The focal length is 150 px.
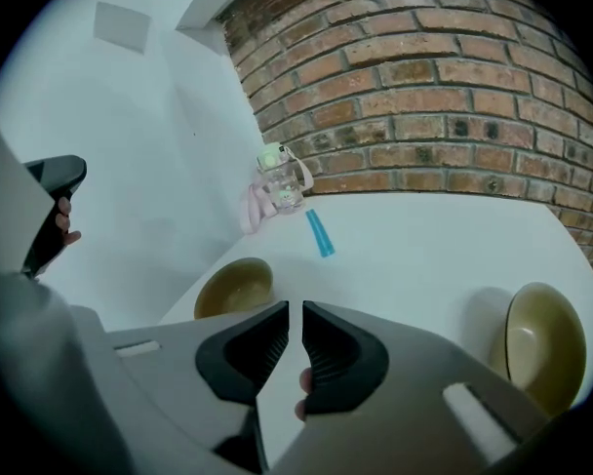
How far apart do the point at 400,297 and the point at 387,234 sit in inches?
4.57

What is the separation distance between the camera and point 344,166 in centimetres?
34.2

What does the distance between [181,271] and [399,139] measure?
575 millimetres

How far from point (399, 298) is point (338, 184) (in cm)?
32.5

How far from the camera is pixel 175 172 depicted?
257 mm

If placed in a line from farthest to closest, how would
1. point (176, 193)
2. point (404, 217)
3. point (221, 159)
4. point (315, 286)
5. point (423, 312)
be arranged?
point (221, 159) → point (176, 193) → point (404, 217) → point (315, 286) → point (423, 312)

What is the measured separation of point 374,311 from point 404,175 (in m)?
0.311

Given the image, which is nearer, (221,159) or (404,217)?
(404,217)

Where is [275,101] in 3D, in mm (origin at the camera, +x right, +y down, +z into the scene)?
(-58, -365, 305)

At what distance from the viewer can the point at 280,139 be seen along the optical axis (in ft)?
1.238

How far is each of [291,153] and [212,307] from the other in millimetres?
351

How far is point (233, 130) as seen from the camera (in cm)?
33.2

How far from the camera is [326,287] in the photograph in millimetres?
192

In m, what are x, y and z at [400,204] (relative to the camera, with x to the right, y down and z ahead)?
(0.224, -0.070, 0.273)

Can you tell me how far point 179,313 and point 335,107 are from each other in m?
0.546

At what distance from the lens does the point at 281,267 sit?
247 millimetres

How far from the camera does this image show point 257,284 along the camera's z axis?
0.691ft

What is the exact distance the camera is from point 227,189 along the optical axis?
0.363 m

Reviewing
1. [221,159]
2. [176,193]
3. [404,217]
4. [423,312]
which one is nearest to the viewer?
[423,312]

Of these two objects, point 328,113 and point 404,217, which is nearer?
point 404,217

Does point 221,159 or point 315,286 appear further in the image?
point 221,159

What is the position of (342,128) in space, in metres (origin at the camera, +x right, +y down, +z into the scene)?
(0.108, -0.253, 0.282)

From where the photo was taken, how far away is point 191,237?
308 mm
